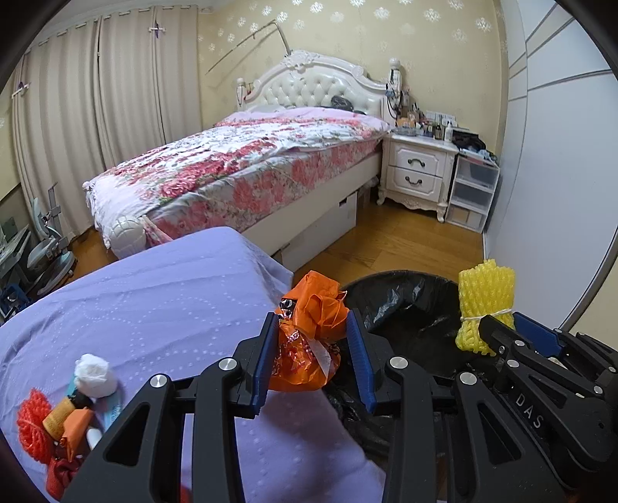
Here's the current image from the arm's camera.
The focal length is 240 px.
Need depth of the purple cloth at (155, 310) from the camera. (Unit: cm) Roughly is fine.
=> It's about 20 cm away.
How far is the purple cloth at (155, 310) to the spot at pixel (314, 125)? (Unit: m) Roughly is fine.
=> Looks like 1.34 m.
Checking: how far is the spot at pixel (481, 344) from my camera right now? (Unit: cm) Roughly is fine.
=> Its depth is about 13 cm.
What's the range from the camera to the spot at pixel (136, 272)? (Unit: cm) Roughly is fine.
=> About 25 cm.
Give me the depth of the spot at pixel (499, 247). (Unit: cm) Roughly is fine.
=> Depth: 89 cm.
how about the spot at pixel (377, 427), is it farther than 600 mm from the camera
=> No.
